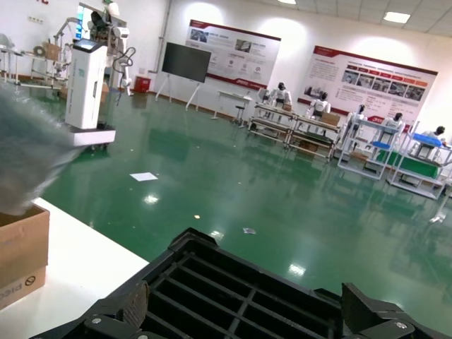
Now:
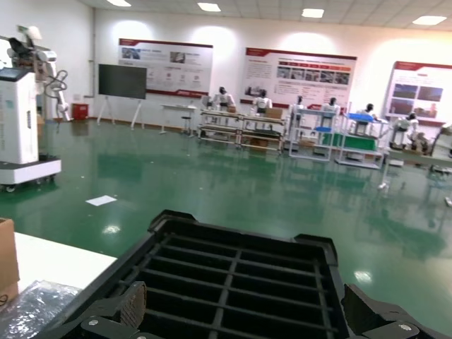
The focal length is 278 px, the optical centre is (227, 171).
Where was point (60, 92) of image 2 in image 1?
[126, 67]
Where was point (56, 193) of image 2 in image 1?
[106, 161]
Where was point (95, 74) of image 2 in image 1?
[162, 51]
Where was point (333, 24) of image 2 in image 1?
[418, 32]
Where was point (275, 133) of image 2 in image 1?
[328, 139]
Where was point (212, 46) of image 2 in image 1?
[280, 40]
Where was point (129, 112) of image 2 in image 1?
[187, 93]
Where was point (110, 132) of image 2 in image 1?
[165, 109]
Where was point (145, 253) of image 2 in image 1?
[160, 271]
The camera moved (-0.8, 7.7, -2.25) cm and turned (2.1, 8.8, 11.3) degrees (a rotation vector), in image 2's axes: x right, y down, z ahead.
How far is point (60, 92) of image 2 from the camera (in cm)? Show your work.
Same point in image 1: (126, 67)
Lens distortion: small
With the camera's turn undone = (126, 67) rotated by (-2.1, -8.8, -11.3) degrees = (57, 98)
Parallax in y = 98 - 92 = 6 px, too small to triangulate
Depth ≈ 297.7 cm
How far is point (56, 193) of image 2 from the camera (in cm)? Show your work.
Same point in image 1: (106, 161)
Lens distortion: small
With the camera's turn undone = (106, 161) rotated by (-2.1, -8.8, -11.3) degrees = (53, 201)
Parallax in y = 201 - 193 = 8 px, too small to triangulate
Depth ≈ 287.5 cm
